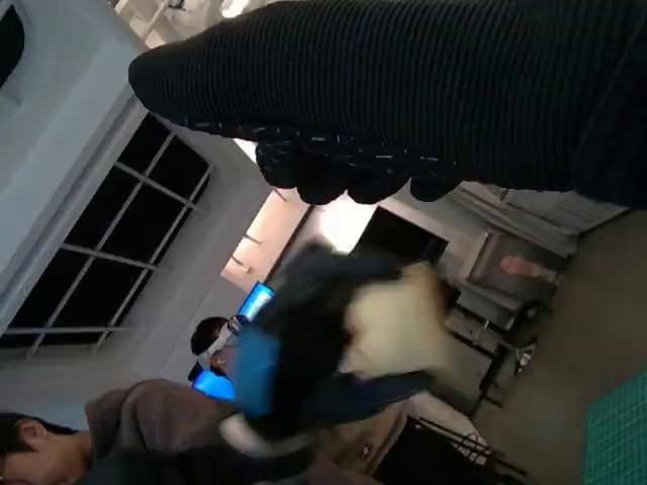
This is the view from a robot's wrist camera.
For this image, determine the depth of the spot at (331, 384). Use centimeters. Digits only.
21.4
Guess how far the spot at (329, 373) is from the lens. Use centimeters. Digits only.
21.4
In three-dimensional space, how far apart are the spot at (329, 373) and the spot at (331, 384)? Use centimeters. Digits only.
0.6
